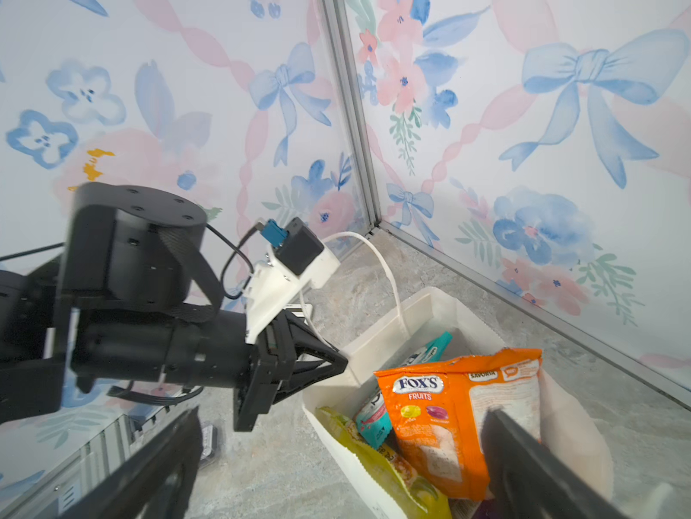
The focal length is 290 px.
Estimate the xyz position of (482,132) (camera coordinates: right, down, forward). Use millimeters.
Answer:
(214, -186, 458)

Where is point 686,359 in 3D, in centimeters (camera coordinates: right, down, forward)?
(48.0, 13.1, 41.3)

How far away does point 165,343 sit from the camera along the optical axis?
0.201 metres

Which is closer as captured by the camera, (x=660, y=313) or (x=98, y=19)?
(x=98, y=19)

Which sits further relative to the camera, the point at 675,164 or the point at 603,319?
the point at 603,319

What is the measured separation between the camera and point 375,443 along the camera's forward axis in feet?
0.873

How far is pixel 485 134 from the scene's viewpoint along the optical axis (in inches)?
17.94

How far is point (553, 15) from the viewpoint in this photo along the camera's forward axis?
0.321m

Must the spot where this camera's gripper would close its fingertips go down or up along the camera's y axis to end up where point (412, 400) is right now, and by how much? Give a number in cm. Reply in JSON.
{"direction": "down", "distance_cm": 6.4}

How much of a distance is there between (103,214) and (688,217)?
54.6 centimetres

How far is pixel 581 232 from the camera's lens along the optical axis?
427mm

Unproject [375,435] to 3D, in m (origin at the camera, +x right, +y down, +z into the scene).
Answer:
(0.027, 0.153, 0.270)

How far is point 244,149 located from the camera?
53.4 cm

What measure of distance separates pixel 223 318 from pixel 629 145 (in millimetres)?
464

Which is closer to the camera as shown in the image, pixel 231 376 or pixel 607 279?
pixel 231 376

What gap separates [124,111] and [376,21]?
1.347 feet

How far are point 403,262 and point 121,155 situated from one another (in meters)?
0.553

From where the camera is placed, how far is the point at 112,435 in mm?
583

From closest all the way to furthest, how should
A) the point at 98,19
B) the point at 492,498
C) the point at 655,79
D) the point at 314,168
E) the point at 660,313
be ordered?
the point at 492,498, the point at 655,79, the point at 98,19, the point at 660,313, the point at 314,168

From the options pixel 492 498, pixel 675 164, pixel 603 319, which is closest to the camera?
pixel 492 498

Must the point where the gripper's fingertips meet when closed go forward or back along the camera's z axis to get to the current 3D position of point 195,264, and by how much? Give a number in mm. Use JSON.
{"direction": "forward", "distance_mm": 88}

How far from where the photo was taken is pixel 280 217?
2.129ft

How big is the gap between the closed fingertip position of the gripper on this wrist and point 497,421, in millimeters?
47

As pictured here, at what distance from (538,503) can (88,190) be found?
232mm

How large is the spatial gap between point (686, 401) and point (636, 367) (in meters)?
0.058

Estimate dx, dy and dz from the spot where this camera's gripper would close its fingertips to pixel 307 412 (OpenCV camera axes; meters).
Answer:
(-0.034, 0.082, 0.174)

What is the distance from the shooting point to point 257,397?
21.0 centimetres
